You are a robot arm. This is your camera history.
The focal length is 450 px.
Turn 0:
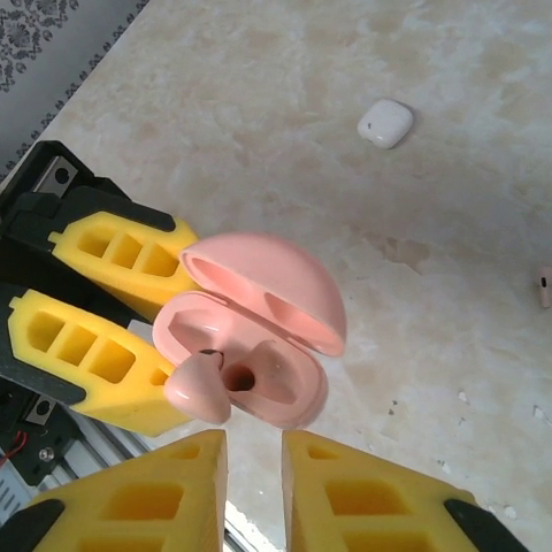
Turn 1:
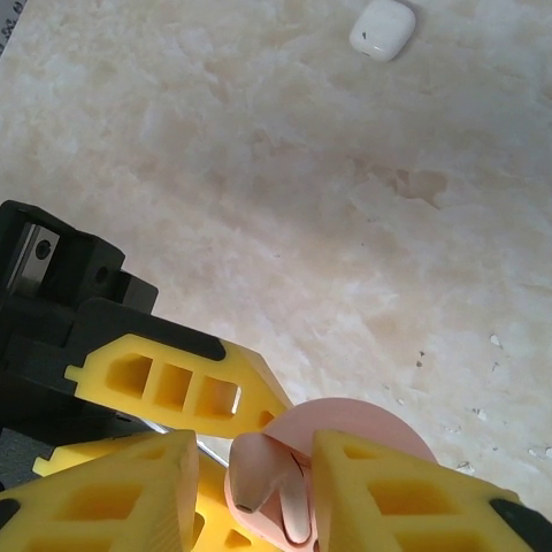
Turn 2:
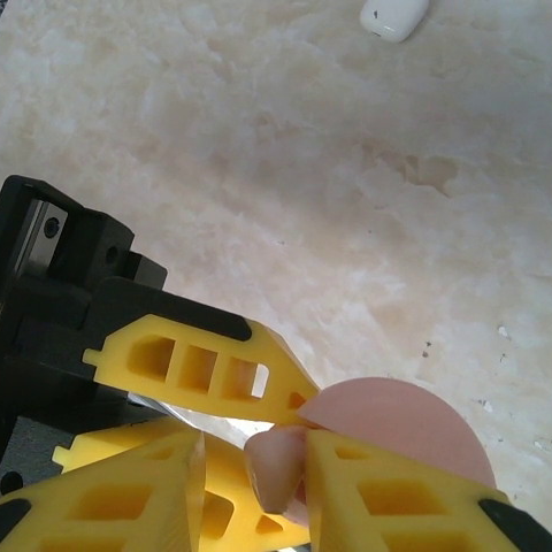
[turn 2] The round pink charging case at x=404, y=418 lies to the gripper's right.
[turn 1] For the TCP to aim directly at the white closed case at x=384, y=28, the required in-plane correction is 10.7 cm to the right and 9.8 cm up.
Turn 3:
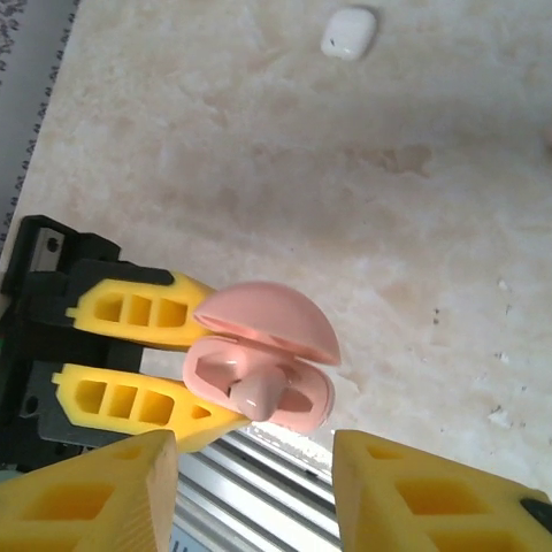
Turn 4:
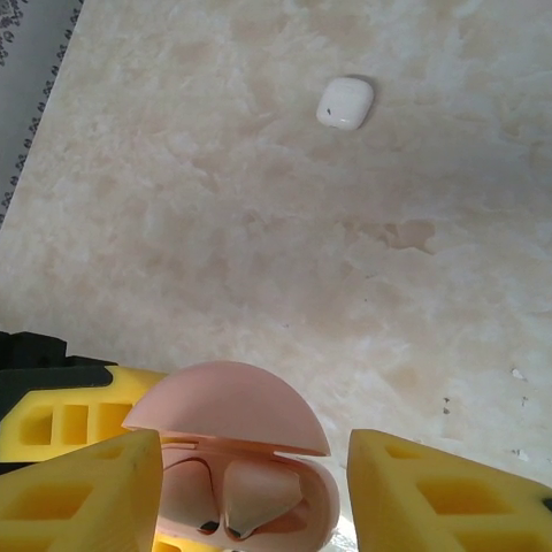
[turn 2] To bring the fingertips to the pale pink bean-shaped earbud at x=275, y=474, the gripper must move 0.4 cm to the right, 0.4 cm down and 0.2 cm back.
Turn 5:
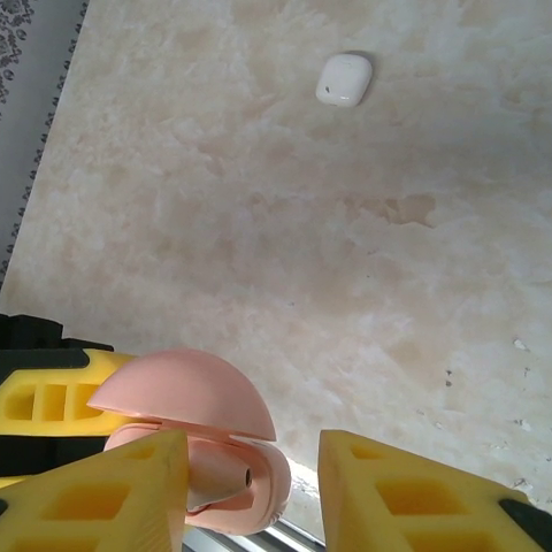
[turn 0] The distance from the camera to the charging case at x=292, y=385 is 11.1 cm.
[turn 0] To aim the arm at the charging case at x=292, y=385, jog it 0.9 cm to the right and 0.1 cm up.
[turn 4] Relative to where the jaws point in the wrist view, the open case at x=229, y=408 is 0.3 cm up.
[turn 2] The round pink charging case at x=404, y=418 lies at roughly 10.2 cm from the camera.
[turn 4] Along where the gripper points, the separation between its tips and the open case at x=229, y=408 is 0.9 cm.
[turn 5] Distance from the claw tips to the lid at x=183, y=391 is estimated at 2.0 cm.
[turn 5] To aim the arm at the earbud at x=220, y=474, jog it 0.8 cm to the left and 0.9 cm down.
